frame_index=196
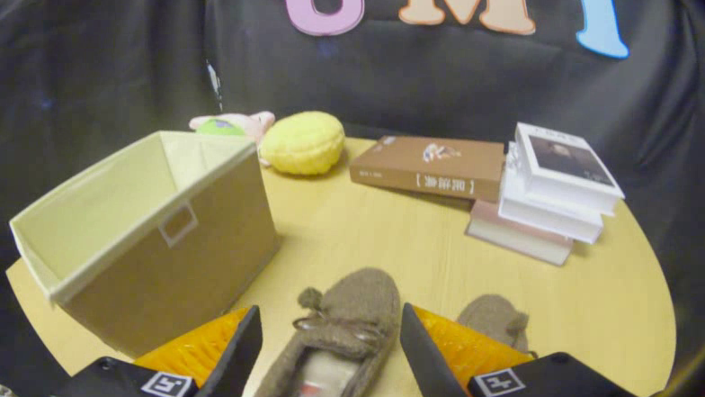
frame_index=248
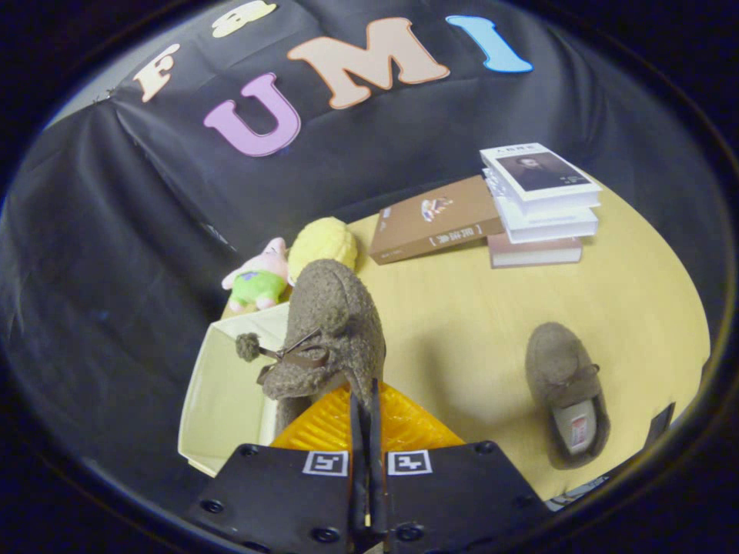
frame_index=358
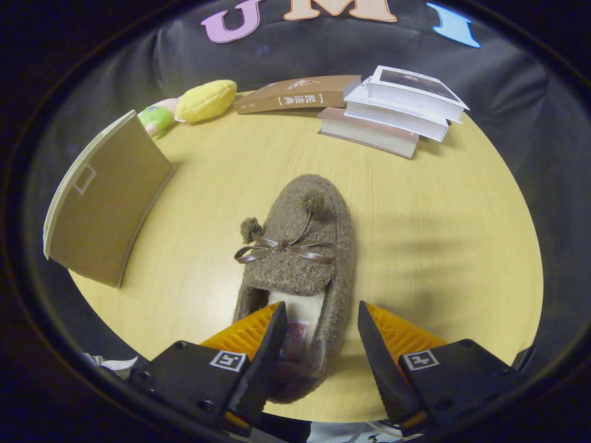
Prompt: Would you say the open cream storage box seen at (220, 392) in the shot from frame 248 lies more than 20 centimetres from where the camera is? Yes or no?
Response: yes

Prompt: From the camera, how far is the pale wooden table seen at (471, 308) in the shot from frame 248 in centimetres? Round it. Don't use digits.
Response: thirty-eight centimetres

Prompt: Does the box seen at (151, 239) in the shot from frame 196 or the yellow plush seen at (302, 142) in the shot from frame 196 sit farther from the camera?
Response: the yellow plush

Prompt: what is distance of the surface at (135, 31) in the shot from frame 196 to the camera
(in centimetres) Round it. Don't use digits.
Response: fifty-four centimetres

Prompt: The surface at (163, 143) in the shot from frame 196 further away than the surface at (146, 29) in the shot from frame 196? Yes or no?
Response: no

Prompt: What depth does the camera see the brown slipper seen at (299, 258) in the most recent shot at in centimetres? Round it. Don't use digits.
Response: fifteen centimetres

